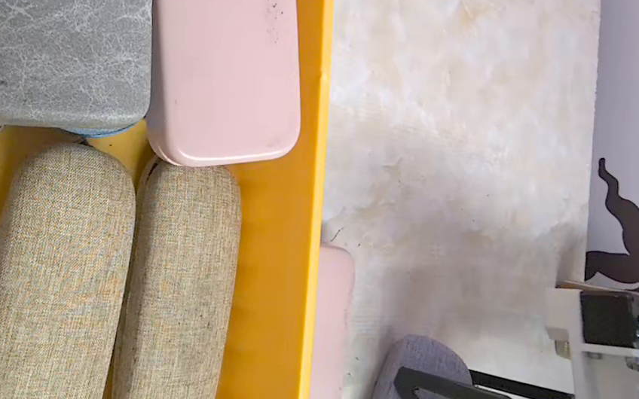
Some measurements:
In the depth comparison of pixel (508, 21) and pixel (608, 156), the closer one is pixel (508, 21).
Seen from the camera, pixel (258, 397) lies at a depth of 26.9 centimeters.
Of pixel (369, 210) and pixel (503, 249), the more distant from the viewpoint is pixel (503, 249).
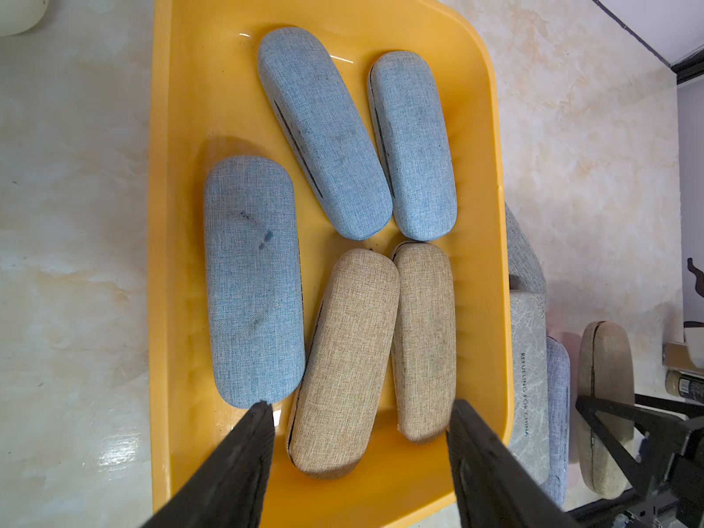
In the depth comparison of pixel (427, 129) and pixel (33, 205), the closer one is pixel (33, 205).
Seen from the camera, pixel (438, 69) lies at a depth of 26.7 centimeters.
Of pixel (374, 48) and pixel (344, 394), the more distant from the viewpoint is pixel (374, 48).
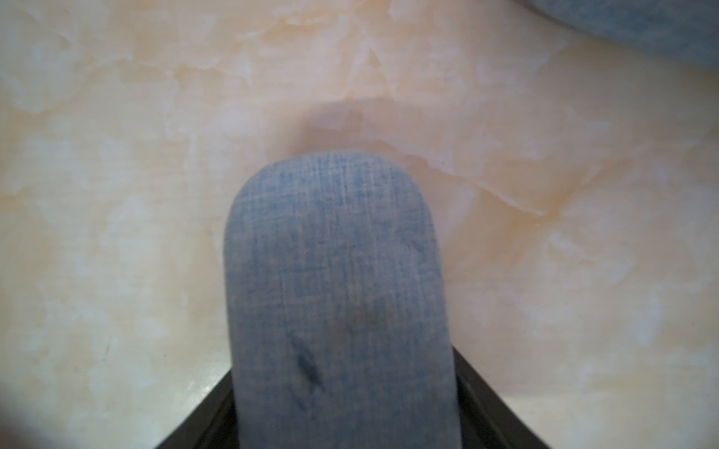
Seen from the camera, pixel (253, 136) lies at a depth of 9.6 centimeters.
